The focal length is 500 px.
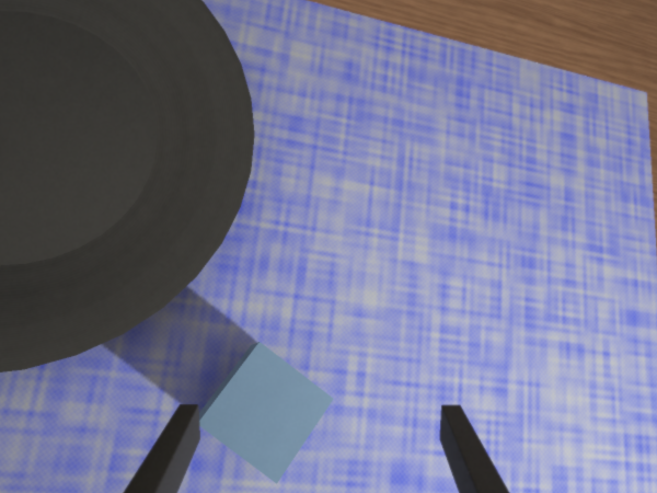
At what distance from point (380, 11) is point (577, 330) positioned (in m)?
1.135

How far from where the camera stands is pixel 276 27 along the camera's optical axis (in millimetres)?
348

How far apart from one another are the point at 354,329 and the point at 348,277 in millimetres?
32

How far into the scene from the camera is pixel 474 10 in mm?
1350

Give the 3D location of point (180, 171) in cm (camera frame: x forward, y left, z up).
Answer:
(30.0, 8.8, 4.5)

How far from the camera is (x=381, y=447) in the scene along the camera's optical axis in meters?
0.301

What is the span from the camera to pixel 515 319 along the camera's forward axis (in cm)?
34.2

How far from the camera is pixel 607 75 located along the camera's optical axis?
1.412 m

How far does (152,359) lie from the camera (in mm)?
282

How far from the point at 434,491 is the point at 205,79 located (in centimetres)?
28.7

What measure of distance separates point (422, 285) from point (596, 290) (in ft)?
0.445

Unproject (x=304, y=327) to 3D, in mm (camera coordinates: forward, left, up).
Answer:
(307, 14, -49)

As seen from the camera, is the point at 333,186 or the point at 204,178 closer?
the point at 204,178

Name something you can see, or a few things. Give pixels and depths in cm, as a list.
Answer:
- plate (101, 159): 29.6 cm
- block (264, 411): 24.5 cm

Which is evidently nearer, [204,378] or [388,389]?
[204,378]

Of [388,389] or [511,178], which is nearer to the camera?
[388,389]

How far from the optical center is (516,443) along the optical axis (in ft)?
1.057

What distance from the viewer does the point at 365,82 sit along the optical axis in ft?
1.164
